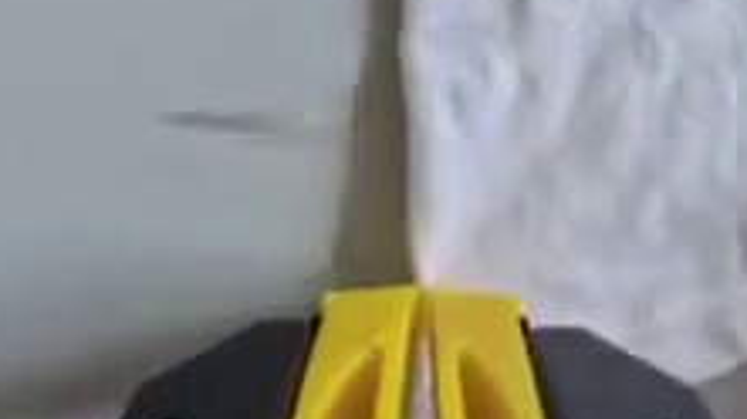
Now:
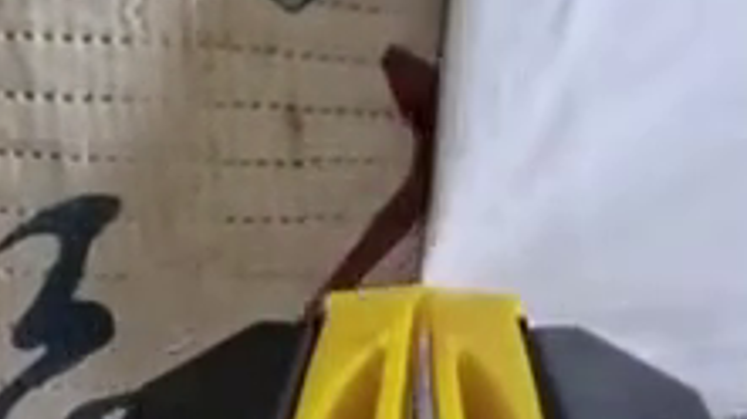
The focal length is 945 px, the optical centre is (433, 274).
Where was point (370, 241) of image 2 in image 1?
out of view
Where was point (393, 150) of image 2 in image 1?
out of view
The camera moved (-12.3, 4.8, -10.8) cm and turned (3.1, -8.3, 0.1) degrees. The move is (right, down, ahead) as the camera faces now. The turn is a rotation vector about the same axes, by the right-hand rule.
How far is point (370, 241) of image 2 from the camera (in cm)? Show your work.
Same point in image 1: out of view, so can't triangulate
Depth by eye ≈ 25.3 cm
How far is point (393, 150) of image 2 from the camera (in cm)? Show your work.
Same point in image 1: out of view, so can't triangulate
Depth by eye ≈ 25.5 cm
